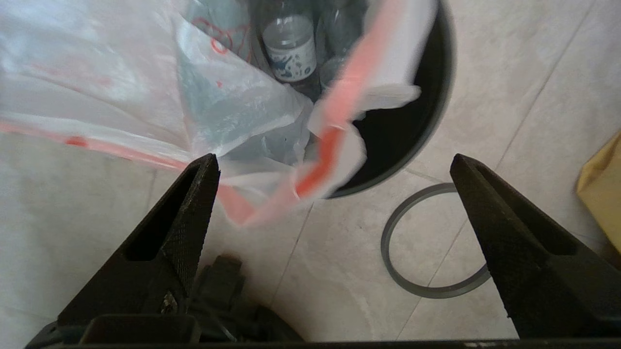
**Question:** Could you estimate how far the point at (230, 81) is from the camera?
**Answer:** 291 mm

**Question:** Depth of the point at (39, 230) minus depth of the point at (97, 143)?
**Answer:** 154 mm

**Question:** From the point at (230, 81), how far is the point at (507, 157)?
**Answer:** 545 mm

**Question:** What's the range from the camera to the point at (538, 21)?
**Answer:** 511 mm

